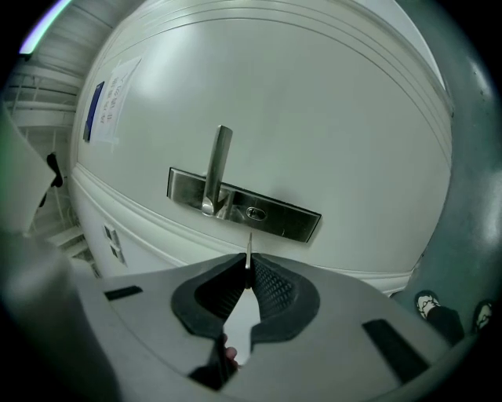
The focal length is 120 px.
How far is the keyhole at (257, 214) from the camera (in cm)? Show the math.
Real size ≈ 3.7 cm
Endpoints: (246, 210), (265, 217)
Apparent size = √((265 − 246)² + (217 − 210)²) = 20 px
Depth = focal length × real size ÷ apparent size = 120 × 3.7 ÷ 20 = 22.2 cm
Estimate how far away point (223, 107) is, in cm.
18.2
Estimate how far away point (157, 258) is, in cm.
29.6
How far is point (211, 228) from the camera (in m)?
0.25
